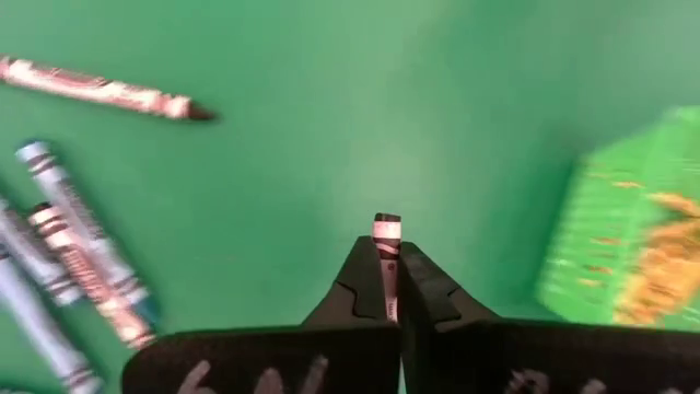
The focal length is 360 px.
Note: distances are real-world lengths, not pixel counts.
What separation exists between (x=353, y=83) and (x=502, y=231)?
0.371 feet

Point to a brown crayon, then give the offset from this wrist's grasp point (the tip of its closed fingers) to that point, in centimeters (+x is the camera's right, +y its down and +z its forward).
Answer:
[101,90], offset (-11.8, -6.4, 4.1)

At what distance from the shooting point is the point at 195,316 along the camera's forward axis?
16.6 centimetres

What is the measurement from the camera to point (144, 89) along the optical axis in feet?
0.519

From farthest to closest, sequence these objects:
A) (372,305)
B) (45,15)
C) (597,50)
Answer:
(597,50)
(45,15)
(372,305)

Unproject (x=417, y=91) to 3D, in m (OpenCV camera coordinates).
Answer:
(0.033, -0.056, 0.186)

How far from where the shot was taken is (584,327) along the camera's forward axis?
0.038 m

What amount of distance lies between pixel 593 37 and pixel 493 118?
82 mm

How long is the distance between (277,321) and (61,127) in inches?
5.06

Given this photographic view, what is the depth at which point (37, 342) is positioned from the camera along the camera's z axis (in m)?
0.149

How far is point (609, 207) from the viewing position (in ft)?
0.560

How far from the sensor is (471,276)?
194 mm

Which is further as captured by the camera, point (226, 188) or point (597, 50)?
point (597, 50)

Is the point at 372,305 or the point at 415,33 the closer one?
the point at 372,305

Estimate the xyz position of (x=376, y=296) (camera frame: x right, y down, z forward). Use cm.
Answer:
(0.5, 1.9, 7.1)

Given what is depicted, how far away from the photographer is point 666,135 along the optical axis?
15.5cm

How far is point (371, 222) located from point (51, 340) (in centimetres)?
14.9

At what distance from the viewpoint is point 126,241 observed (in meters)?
0.159
